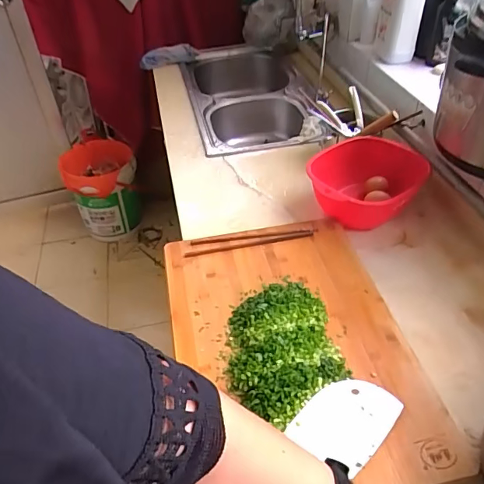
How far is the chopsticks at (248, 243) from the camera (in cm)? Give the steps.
Endpoints: (184, 253), (313, 231)
Physical size ≈ 24.6 cm
Size in pixels = sqrt((313 - 184)^2 + (253 - 231)^2) = 131 px
Focal length ≈ 440 px
Depth = focal length * physical size / size in pixels = 440 * 24.6 / 131 = 82.6 cm
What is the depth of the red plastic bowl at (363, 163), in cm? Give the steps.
Endpoints: (306, 171), (430, 171)
Physical size ≈ 25.6 cm
Size in pixels = 430 - 306 = 124 px
Depth = focal length * physical size / size in pixels = 440 * 25.6 / 124 = 90.8 cm
